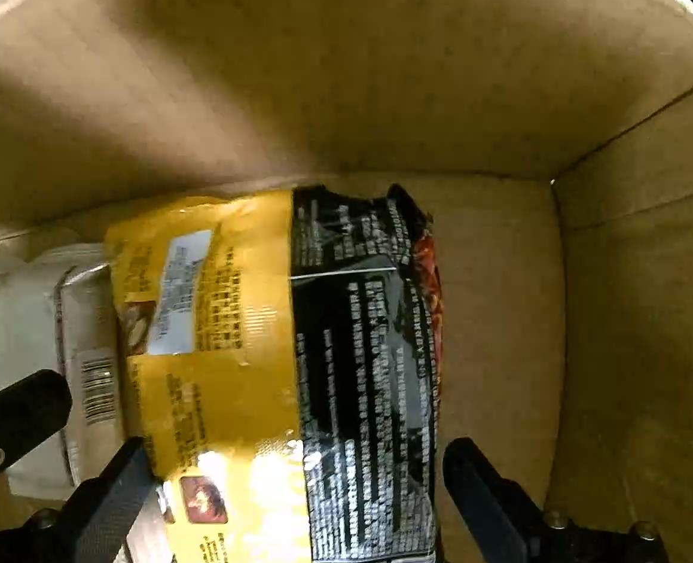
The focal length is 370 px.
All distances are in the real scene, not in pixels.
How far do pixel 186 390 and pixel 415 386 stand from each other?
0.056m

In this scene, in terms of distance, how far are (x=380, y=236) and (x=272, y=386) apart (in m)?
0.045

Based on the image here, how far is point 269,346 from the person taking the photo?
82mm

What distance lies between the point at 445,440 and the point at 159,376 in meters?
0.098

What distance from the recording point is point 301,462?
79 mm

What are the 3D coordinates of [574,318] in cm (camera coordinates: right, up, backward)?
(9.0, -1.1, -12.5)

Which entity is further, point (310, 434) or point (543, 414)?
point (543, 414)

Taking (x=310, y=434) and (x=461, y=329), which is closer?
(x=310, y=434)

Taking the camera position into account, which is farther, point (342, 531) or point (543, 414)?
point (543, 414)

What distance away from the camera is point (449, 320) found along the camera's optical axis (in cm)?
12.3

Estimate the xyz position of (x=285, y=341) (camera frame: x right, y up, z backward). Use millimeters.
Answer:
(-14, -14, -82)

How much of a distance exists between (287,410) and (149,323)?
0.144 feet

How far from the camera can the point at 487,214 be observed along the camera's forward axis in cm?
12.8

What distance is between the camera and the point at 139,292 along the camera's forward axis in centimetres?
9.2

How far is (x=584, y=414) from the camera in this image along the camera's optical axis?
0.376ft

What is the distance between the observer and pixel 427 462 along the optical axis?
81 mm

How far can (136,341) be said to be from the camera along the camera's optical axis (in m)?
0.087

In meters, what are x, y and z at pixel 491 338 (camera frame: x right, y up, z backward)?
(0.052, -0.018, -0.123)

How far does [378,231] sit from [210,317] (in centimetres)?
4.6

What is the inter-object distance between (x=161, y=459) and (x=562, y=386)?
0.472 feet

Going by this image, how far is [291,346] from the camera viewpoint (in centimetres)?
8.2
